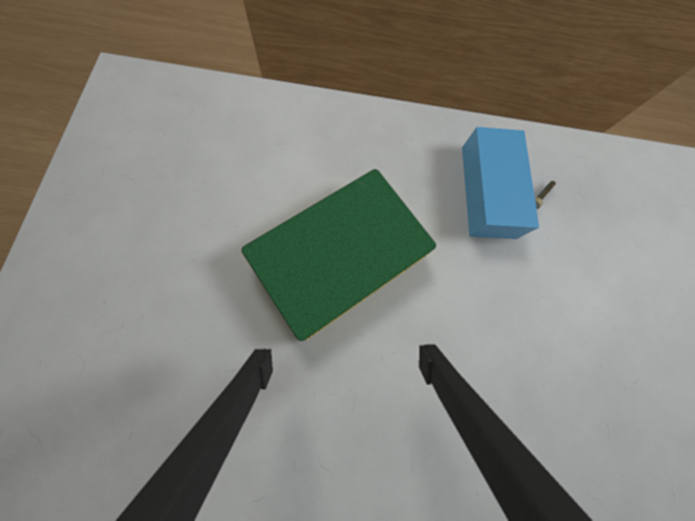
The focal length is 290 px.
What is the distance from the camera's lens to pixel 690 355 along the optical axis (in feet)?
0.695

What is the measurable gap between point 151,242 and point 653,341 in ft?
1.228

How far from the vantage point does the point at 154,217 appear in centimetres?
20.9

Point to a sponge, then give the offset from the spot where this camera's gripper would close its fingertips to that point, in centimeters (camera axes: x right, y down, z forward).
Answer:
(337, 253), offset (-0.6, -5.2, 4.5)

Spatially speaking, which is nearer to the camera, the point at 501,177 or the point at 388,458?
the point at 388,458

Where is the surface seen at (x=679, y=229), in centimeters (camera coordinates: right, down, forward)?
(27.7, -2.6, 23.9)

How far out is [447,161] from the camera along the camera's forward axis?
0.786 ft

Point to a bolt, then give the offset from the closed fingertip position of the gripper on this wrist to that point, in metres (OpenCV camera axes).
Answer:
(543,194), offset (0.159, -0.101, 0.090)

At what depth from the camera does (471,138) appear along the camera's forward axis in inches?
8.96

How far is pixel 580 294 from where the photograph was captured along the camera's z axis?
0.218 metres

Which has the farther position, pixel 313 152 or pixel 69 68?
pixel 69 68

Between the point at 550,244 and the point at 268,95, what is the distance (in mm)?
262

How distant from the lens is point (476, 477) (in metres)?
0.181

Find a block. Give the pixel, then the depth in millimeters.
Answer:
(498, 184), 208 millimeters

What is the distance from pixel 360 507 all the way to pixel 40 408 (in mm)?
203

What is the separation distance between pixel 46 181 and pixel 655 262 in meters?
0.472

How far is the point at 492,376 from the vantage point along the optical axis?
19.8 cm

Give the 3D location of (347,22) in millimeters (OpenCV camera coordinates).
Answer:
(-1, -446, 536)

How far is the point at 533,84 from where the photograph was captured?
0.609 metres
